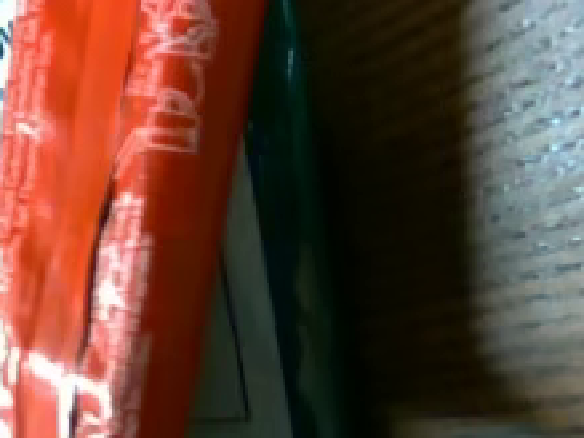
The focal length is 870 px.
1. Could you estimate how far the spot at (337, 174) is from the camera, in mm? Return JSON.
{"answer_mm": 104}
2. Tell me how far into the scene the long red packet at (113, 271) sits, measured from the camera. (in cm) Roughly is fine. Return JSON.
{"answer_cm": 8}
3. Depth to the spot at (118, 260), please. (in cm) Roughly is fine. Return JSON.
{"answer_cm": 8}
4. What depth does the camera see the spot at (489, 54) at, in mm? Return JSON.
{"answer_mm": 90}
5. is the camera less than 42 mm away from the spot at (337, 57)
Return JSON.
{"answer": false}
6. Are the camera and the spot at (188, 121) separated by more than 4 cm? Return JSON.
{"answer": true}
